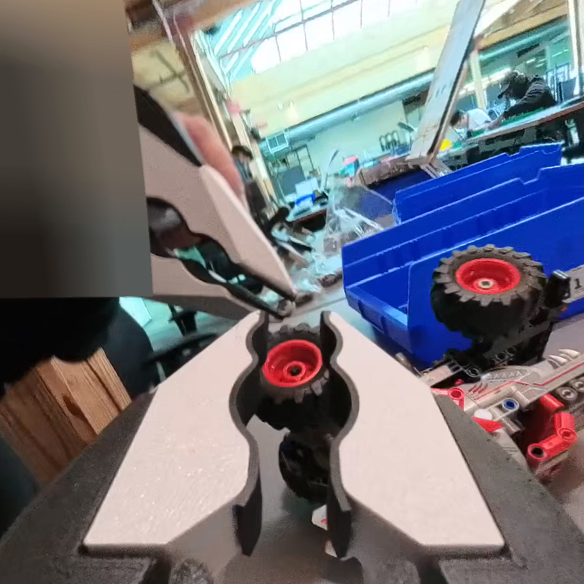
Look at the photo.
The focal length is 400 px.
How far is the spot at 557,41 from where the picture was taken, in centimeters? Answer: It's about 523.1 cm away.
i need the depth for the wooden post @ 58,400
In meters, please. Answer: Estimated at 0.666 m.
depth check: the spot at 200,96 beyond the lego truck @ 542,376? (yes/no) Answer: Yes.
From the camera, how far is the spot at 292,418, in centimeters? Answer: About 18.5 cm.
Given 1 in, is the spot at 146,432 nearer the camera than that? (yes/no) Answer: No.
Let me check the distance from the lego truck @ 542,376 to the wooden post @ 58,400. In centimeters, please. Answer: I get 71.9 cm.
